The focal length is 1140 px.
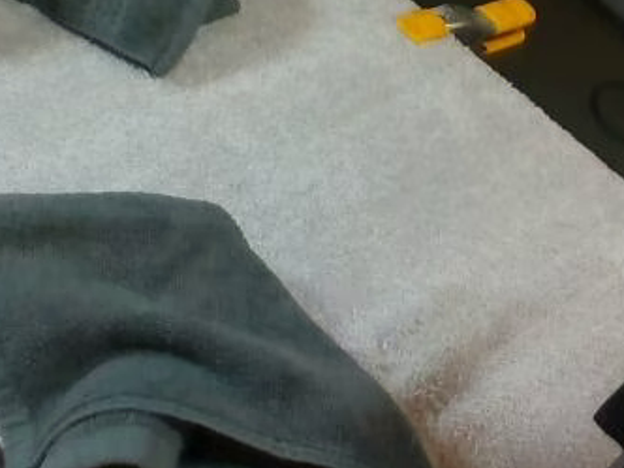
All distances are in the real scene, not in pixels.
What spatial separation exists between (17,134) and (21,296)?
5.28 inches

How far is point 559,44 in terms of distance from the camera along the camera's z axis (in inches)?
52.31

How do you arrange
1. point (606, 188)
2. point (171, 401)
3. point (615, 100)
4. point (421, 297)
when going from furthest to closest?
point (615, 100) → point (606, 188) → point (421, 297) → point (171, 401)

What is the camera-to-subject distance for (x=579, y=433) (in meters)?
0.608

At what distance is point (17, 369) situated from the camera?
510 mm

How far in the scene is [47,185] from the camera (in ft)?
1.992

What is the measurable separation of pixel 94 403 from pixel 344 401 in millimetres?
109

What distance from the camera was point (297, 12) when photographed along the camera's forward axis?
78.4 cm

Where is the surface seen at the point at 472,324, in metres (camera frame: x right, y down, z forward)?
(0.089, 0.050, 0.636)

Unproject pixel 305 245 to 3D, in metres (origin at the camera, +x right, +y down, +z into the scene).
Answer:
(-0.004, 0.006, 0.635)

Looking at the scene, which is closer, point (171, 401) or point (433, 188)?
point (171, 401)

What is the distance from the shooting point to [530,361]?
63.1 centimetres

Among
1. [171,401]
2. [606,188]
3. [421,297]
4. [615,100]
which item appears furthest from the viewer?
[615,100]

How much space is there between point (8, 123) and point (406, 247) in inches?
9.21

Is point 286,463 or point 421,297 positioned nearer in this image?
point 286,463

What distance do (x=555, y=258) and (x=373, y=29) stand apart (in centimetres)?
21.6

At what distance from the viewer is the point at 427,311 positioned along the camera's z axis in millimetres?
630

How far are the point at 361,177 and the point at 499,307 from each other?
11.4 centimetres

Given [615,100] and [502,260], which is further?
[615,100]

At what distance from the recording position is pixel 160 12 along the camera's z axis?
2.270 ft

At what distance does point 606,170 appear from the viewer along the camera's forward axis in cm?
76.8

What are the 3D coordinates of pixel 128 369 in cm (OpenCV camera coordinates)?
(-8.1, 6.0, 50.8)

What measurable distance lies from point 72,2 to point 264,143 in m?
0.143
